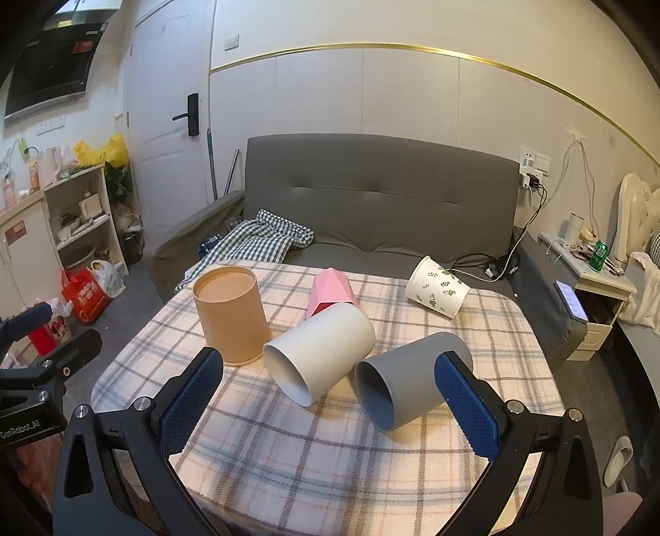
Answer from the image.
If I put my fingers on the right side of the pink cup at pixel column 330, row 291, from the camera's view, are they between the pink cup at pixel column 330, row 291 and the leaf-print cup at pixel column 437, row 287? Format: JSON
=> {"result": "yes"}
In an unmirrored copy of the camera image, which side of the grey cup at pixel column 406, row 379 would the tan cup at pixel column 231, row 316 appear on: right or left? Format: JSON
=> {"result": "left"}
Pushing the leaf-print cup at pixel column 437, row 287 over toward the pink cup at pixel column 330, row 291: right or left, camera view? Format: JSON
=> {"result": "left"}
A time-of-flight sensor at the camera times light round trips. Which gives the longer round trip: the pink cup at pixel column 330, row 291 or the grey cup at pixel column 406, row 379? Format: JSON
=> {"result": "the pink cup"}
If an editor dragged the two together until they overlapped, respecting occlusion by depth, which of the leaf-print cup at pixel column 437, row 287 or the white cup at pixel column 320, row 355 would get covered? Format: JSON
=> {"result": "the leaf-print cup"}
